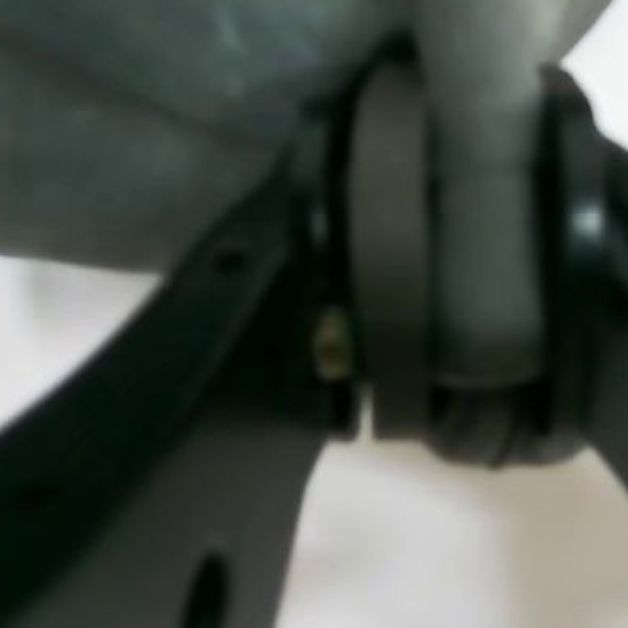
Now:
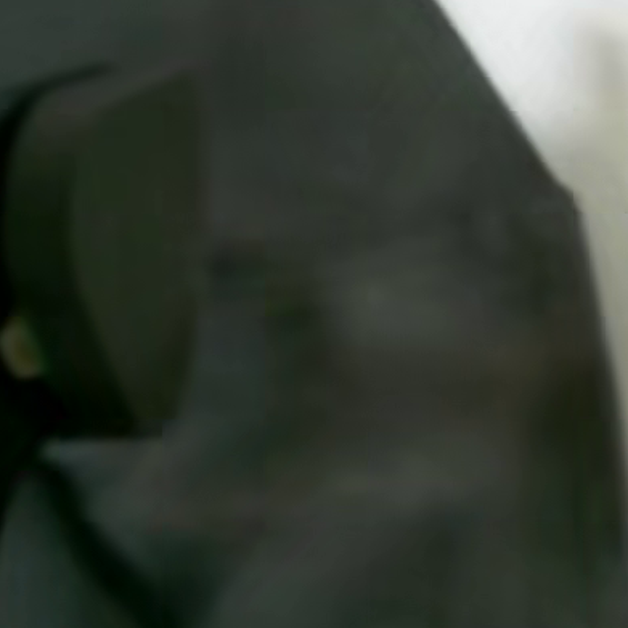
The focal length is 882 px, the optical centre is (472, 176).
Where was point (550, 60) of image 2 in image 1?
out of view
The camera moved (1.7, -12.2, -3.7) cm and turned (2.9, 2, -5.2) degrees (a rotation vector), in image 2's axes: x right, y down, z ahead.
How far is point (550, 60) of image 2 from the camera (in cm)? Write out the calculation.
Same point in image 1: out of view, so can't triangulate
Depth ≈ 16.7 cm
